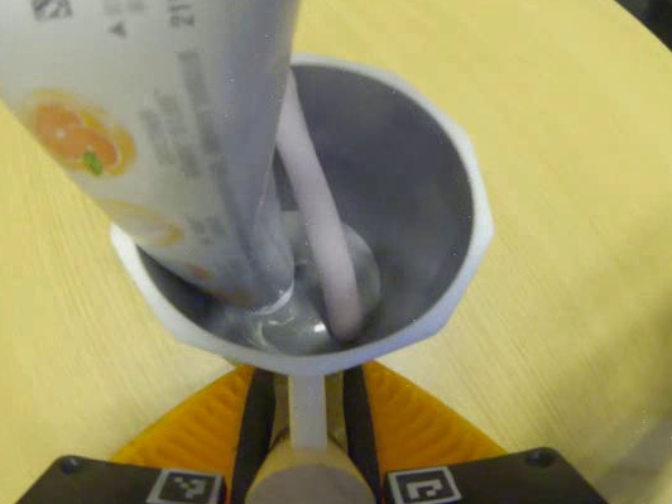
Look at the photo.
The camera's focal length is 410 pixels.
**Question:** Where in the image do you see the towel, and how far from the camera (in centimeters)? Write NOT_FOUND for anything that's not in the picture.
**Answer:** NOT_FOUND

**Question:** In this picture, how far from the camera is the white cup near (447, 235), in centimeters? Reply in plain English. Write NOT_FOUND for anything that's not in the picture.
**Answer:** The distance between the lens and the white cup near (447, 235) is 9.8 centimetres.

